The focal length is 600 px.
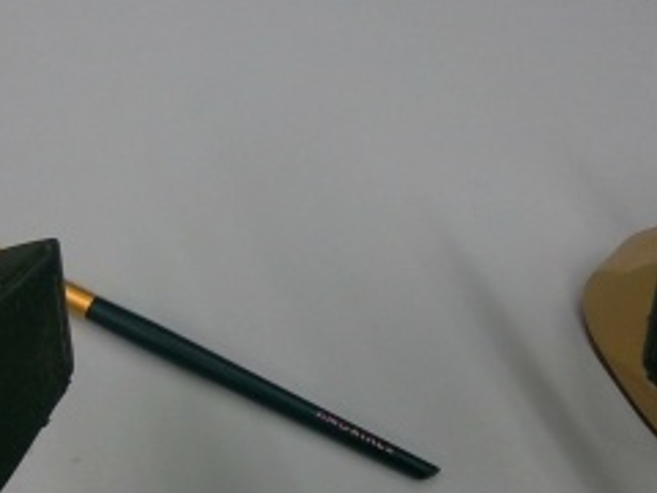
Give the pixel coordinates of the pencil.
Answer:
(247,379)

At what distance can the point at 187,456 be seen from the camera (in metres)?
0.161

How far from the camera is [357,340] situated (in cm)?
18.9

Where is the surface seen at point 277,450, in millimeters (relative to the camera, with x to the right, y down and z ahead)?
(-14, 57, 167)

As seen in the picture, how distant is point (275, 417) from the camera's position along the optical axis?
171mm

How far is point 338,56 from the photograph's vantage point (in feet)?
0.840

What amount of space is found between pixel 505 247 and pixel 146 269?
127 mm

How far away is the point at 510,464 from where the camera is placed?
0.180 metres

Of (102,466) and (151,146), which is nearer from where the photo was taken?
(102,466)

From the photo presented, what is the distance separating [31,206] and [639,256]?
19.4cm

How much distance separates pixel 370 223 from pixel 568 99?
12.5 centimetres

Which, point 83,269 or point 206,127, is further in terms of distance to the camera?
point 206,127

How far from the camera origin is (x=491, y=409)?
18.7 centimetres

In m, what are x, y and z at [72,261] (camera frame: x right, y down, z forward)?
(-0.080, 0.005, 0.182)

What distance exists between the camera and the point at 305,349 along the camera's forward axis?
184 millimetres

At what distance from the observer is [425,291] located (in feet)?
0.670

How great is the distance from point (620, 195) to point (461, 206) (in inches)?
2.88

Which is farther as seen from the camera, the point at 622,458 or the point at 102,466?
the point at 622,458
